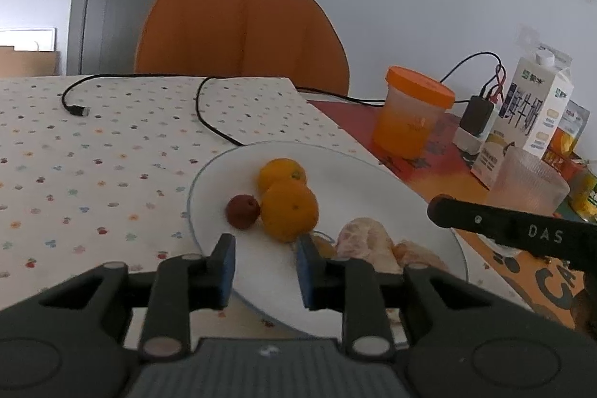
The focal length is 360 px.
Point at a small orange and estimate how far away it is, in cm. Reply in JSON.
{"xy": [288, 204], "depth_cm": 24.0}
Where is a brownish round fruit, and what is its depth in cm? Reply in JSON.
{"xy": [243, 210], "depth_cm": 24.7}
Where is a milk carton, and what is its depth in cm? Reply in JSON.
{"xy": [541, 87], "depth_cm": 36.9}
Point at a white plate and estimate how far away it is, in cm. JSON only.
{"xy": [349, 188], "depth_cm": 31.3}
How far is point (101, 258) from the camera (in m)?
0.20
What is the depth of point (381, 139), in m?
0.48
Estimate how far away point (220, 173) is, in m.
0.26
